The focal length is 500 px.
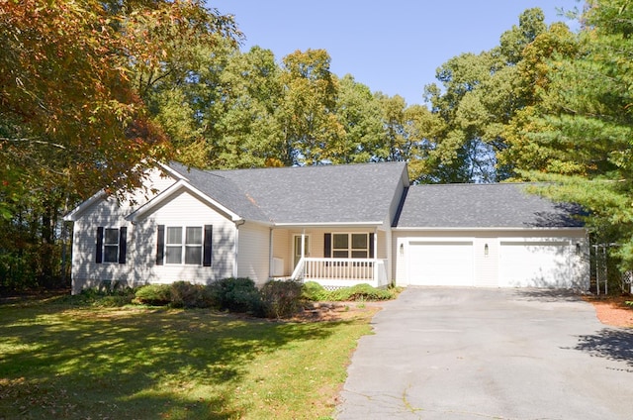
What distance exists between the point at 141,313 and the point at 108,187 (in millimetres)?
7116

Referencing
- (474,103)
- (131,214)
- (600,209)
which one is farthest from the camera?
(474,103)

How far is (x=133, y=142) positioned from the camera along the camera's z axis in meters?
8.38

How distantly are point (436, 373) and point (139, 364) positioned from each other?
510cm

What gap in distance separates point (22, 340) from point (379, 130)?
1294 inches

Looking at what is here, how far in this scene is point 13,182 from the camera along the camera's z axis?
6.27m

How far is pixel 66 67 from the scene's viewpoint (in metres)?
6.65

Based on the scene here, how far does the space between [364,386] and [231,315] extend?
8.84m

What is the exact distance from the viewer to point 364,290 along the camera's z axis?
61.5 ft

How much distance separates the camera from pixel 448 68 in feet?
133

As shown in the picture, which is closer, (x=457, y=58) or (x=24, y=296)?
(x=24, y=296)

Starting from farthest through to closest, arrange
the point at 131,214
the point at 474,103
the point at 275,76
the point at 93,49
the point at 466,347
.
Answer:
the point at 275,76
the point at 474,103
the point at 131,214
the point at 466,347
the point at 93,49

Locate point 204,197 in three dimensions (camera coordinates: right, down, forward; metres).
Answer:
(-4.32, -0.48, 19.36)

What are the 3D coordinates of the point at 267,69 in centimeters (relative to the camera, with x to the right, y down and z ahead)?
(-418, -1196, 4300)

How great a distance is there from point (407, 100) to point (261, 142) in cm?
1440

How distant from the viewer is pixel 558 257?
21.5 metres

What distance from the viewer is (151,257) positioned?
2017 centimetres

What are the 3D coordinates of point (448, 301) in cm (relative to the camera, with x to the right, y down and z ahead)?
(468, 324, 1784)

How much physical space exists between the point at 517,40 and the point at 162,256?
3155 centimetres

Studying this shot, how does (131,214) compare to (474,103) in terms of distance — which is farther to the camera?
(474,103)

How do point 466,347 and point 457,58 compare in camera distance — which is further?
point 457,58

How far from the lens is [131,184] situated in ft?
31.2

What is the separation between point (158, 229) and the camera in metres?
20.1
